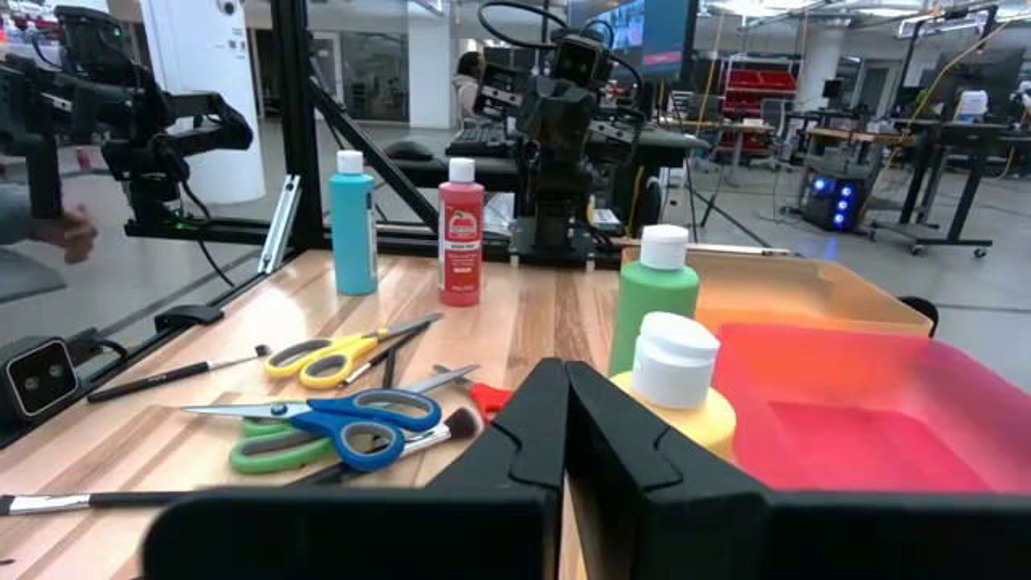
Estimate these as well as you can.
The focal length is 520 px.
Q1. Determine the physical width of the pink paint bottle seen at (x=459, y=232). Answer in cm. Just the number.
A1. 4.8

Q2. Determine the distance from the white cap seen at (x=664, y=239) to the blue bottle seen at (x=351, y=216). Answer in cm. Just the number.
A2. 39.0

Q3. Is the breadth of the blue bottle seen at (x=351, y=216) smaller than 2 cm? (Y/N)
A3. N.

